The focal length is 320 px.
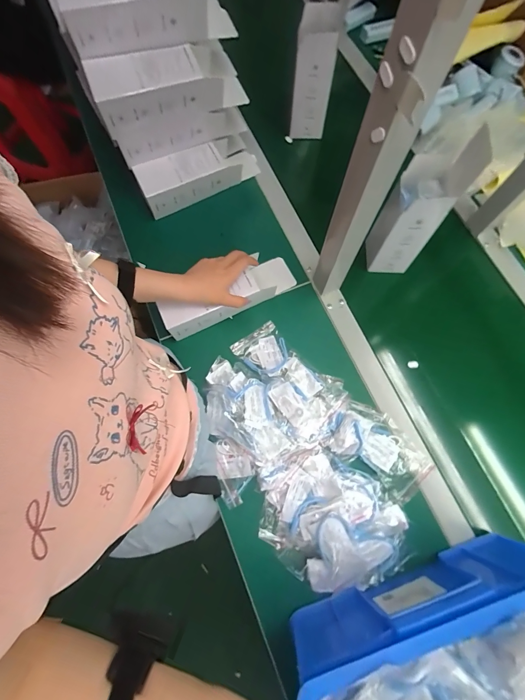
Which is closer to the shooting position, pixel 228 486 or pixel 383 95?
pixel 383 95

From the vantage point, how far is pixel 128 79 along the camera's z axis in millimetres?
464

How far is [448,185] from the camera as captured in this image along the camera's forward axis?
1.478 ft

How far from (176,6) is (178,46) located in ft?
0.161

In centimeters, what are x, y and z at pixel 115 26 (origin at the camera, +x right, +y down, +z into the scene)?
(-19.3, -42.5, 42.1)

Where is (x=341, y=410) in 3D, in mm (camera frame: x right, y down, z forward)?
(128, 98, 518)

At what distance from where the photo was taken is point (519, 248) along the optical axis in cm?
62.4

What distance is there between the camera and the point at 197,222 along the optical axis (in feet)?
2.094

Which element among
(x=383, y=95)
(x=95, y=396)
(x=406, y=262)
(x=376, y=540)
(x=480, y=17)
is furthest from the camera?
(x=480, y=17)

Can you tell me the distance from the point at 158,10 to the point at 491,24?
72.4cm

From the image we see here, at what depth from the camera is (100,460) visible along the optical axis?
206mm

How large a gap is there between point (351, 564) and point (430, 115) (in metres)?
0.864

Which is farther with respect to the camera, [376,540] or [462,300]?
[462,300]

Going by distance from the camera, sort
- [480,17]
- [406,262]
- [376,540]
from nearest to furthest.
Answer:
[376,540] < [406,262] < [480,17]

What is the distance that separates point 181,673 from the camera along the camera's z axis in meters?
0.296

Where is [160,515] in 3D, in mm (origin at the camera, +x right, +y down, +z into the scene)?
(-121, 195, 378)

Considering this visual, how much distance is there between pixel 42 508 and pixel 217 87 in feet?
1.970

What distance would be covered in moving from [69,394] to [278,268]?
47.6cm

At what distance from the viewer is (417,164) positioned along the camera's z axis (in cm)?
46.4

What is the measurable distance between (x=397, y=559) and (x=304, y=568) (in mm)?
134

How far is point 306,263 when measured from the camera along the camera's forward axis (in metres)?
0.616

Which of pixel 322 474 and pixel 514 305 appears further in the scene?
pixel 514 305

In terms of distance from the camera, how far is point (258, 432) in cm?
50.1
